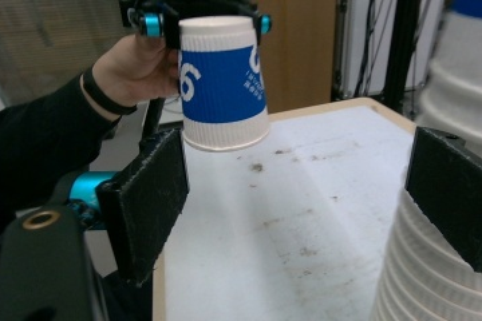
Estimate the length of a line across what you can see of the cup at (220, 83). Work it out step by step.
Physical size ≈ 6.4 cm
Endpoints: (179, 87), (262, 79)
Apparent size = √((262 - 179)² + (87 - 79)²) = 83 px
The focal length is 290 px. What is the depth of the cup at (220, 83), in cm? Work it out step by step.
Distance from the camera = focal length · physical size / apparent size = 290 · 6.4 / 83 = 22.4 cm
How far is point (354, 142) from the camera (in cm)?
60.6
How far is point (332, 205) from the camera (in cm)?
44.4
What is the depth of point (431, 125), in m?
0.114
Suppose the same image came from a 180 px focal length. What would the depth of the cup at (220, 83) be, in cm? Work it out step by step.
Distance from the camera = focal length · physical size / apparent size = 180 · 6.4 / 83 = 13.9 cm
